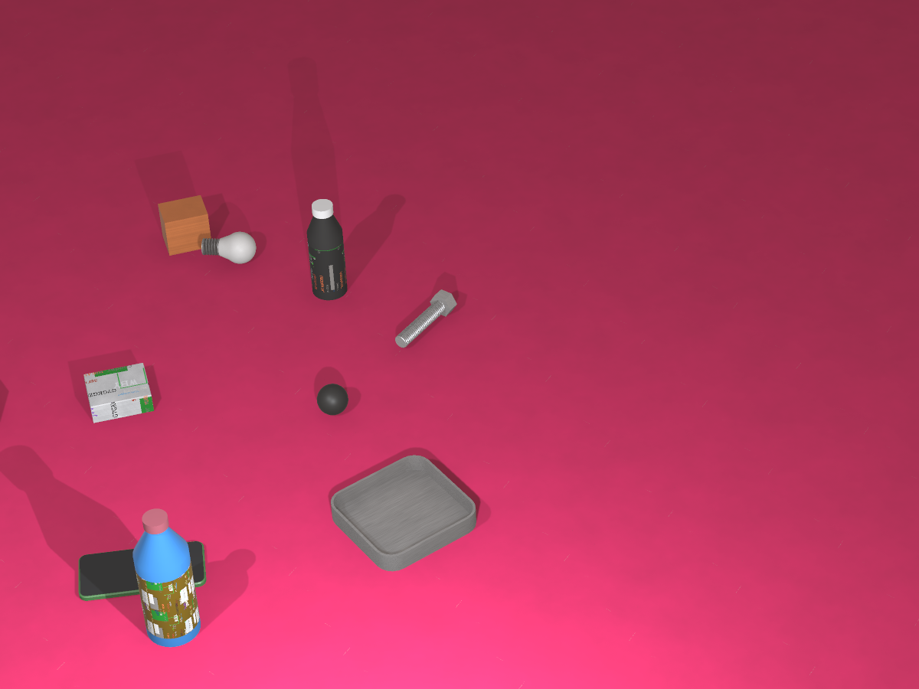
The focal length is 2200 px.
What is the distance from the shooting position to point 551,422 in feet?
9.718

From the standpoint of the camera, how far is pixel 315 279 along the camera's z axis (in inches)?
124.64

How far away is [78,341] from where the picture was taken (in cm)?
313.0

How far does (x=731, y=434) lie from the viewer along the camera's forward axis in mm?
2931

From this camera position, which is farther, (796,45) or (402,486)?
(796,45)

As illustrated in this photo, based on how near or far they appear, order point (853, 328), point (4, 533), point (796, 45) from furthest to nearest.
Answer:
point (796, 45) → point (853, 328) → point (4, 533)

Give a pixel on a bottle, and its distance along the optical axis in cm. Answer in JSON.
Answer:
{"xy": [165, 582], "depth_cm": 260.3}

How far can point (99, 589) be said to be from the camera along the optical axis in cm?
274.2

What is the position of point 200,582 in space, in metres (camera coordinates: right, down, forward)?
(-0.324, 0.298, 2.745)

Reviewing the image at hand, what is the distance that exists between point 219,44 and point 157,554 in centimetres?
136.8

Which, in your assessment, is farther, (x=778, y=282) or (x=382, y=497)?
(x=778, y=282)

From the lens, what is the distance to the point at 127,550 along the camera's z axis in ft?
9.162

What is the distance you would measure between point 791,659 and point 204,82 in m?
1.532

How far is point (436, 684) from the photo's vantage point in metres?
2.613

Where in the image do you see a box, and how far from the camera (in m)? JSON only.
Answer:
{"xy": [119, 393], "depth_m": 2.994}

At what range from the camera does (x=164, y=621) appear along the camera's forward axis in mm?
2644

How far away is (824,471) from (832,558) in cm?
15.9

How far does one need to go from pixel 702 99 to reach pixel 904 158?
0.346m

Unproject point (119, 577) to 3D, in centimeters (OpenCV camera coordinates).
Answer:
(-42.6, 29.2, 275.6)
